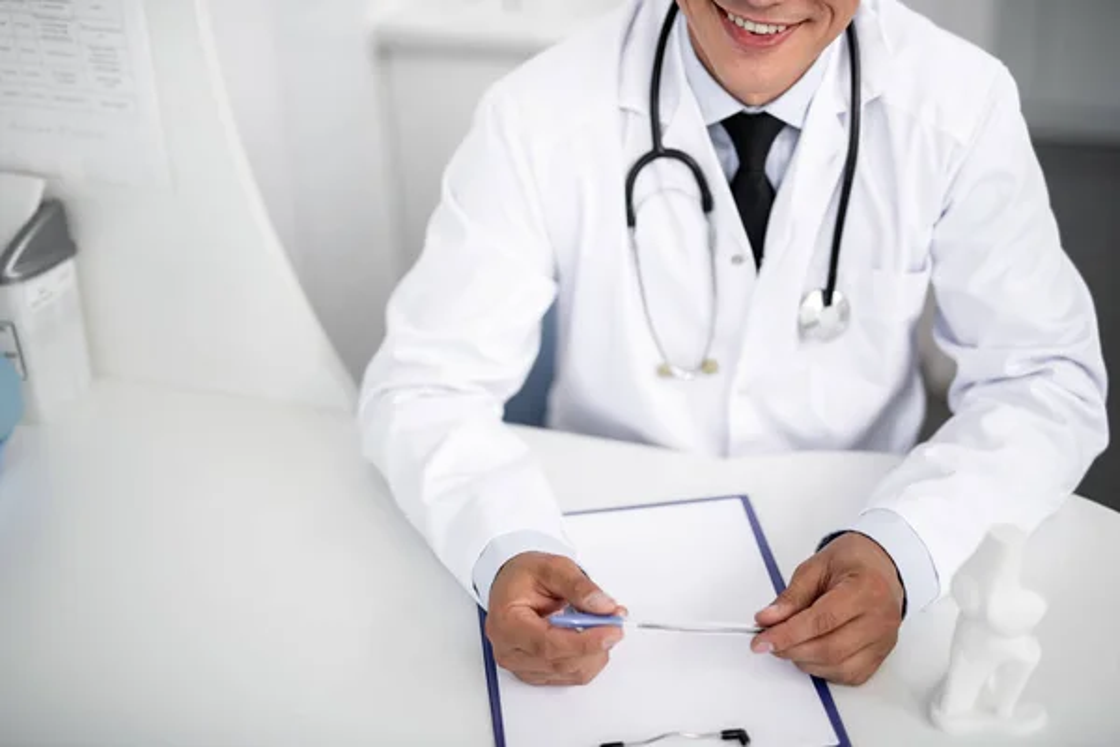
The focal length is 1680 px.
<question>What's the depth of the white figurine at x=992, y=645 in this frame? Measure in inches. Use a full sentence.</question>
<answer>Looking through the camera, the white figurine at x=992, y=645 is about 39.5 inches away.</answer>
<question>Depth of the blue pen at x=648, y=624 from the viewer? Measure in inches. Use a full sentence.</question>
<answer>In this image, the depth of the blue pen at x=648, y=624 is roughly 42.9 inches.</answer>
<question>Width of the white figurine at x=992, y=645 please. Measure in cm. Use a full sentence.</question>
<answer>For the white figurine at x=992, y=645, the width is 5.3 centimetres.</answer>
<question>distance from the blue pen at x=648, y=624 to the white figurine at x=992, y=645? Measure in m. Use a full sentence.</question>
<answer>In the real scene, the blue pen at x=648, y=624 and the white figurine at x=992, y=645 are separated by 0.219 metres, point to point.</answer>
